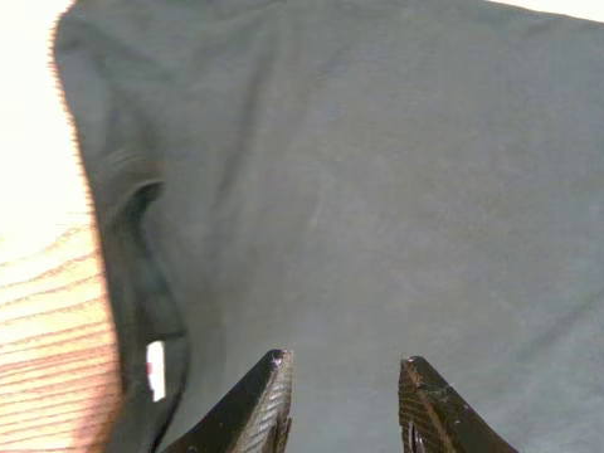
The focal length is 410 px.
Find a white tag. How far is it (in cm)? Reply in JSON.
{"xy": [155, 352], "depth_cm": 23.9}
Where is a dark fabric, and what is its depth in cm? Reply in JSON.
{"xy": [385, 169], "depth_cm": 28.6}
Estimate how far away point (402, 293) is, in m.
0.292
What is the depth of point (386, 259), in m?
0.288
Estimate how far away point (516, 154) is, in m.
0.323
